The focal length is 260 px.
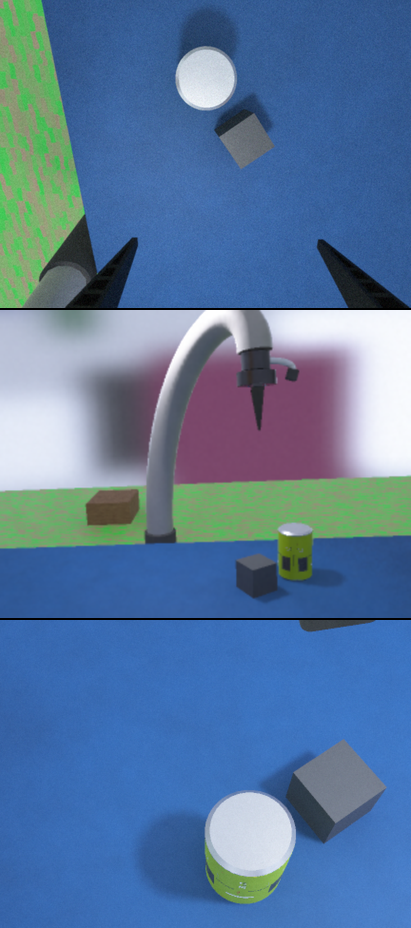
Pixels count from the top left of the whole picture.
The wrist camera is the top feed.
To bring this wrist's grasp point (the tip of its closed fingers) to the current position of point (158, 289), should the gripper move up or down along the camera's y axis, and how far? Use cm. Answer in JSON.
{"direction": "down", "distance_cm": 22.8}

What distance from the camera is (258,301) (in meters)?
0.536

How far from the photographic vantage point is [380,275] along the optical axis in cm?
54.7

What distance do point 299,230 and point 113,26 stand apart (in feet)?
1.572

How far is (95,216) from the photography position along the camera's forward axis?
453 mm

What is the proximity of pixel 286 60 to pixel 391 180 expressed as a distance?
31.1 centimetres

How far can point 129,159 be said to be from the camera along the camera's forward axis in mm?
432

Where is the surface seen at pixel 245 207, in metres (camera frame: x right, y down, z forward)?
(0.075, 0.098, 0.475)

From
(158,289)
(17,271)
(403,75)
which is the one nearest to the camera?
(403,75)

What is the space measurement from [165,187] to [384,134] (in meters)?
0.405

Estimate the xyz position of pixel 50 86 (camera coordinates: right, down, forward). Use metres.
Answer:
(-0.724, -0.313, 1.194)

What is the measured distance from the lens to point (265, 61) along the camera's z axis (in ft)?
1.344

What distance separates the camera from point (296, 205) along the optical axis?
1.587 ft

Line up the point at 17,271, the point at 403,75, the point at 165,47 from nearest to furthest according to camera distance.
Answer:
the point at 165,47
the point at 403,75
the point at 17,271

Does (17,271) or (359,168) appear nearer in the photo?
(359,168)

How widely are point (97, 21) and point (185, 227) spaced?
364 millimetres

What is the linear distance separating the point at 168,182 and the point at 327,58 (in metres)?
0.336

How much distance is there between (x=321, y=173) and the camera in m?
0.471

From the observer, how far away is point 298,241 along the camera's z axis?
0.505m

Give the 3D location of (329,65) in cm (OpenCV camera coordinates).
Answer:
(20.3, -14.6, 42.0)

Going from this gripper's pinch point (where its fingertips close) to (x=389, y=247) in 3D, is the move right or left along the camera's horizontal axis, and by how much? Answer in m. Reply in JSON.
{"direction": "right", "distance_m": 0.372}

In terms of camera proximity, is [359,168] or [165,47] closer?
[165,47]

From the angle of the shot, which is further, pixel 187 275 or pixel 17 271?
pixel 17 271

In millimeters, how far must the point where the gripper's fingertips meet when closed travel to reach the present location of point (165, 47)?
350

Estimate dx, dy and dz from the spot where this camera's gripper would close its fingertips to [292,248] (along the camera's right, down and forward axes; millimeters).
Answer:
(163, 149, 395)

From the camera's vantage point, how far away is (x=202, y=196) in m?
0.462

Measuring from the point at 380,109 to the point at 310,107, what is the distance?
127 millimetres
